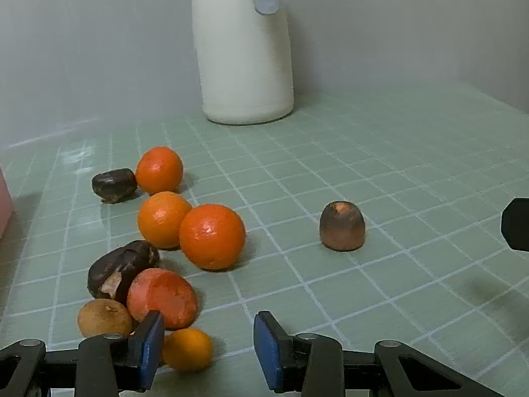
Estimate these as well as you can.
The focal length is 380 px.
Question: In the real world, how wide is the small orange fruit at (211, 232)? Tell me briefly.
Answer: I'd put it at 1.5 inches.

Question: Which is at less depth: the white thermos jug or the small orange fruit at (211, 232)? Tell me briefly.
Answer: That's the small orange fruit.

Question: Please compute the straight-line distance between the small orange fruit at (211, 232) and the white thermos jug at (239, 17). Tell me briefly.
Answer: Somewhere around 12.1 inches.

